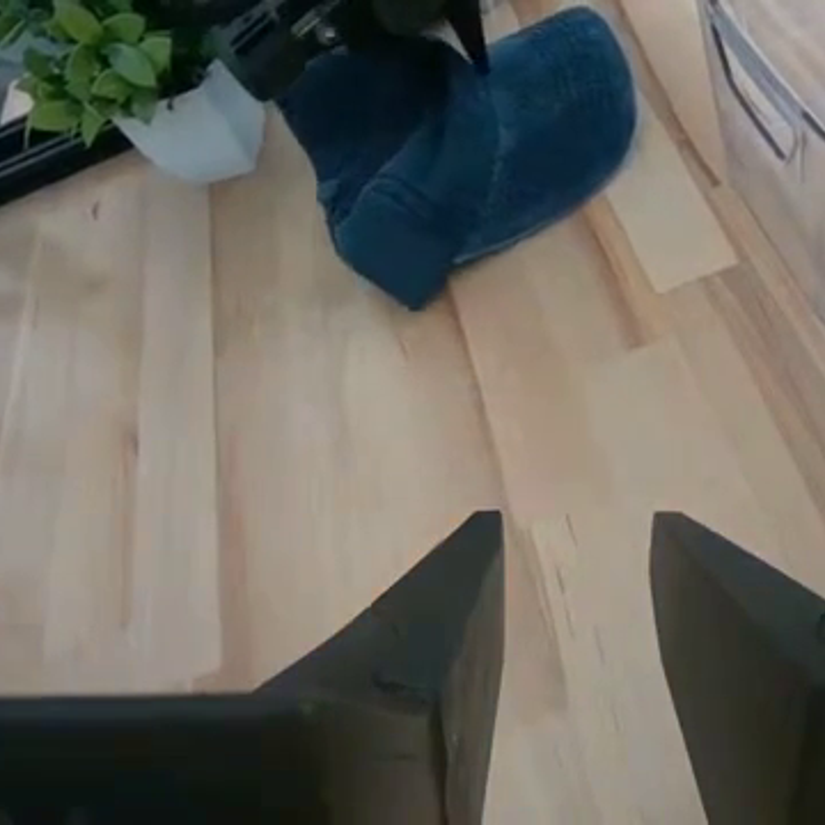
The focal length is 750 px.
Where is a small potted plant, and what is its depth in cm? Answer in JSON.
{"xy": [122, 69], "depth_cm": 37.2}
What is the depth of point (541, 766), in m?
0.260
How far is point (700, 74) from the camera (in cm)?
41.6
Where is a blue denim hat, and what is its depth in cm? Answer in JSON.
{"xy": [459, 156], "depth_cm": 36.3}
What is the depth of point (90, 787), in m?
0.035
